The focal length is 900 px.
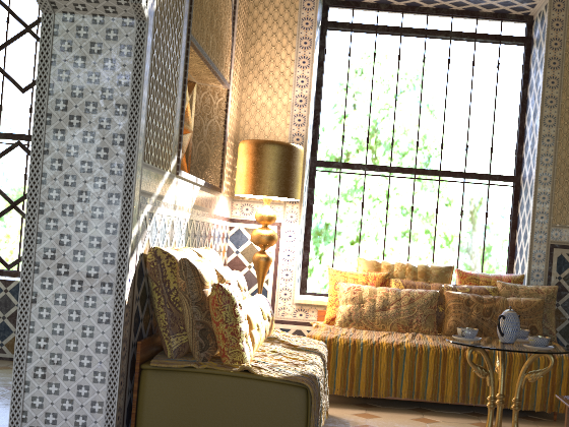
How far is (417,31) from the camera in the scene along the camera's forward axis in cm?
1195

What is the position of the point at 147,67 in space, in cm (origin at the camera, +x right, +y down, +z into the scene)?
(-94, -100, 635)

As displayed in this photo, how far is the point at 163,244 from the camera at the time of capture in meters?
7.28

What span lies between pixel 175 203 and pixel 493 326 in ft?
14.0

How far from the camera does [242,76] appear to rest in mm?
11084

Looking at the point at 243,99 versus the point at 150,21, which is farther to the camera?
the point at 243,99

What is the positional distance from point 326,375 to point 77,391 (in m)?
2.58

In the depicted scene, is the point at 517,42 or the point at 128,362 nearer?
the point at 128,362

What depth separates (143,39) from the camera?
6.10m

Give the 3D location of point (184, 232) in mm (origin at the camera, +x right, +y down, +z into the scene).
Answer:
(-890, 171, 8153)

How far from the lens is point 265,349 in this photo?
751 cm

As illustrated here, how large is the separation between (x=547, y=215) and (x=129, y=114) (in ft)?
20.8

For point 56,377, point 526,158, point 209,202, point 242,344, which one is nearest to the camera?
point 56,377

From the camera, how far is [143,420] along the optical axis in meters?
6.41

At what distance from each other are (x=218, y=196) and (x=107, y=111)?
3899 millimetres

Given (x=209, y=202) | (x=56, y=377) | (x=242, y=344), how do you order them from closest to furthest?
(x=56, y=377)
(x=242, y=344)
(x=209, y=202)

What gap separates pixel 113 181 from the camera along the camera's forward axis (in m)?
6.10

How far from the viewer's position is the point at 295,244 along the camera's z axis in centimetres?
1100

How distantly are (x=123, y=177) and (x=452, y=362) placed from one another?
480cm

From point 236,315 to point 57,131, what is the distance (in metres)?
1.78

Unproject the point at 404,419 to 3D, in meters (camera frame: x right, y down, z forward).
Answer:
(1.22, 2.09, 9.02)

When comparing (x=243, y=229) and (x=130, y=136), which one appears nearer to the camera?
(x=130, y=136)

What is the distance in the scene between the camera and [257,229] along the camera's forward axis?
33.4ft
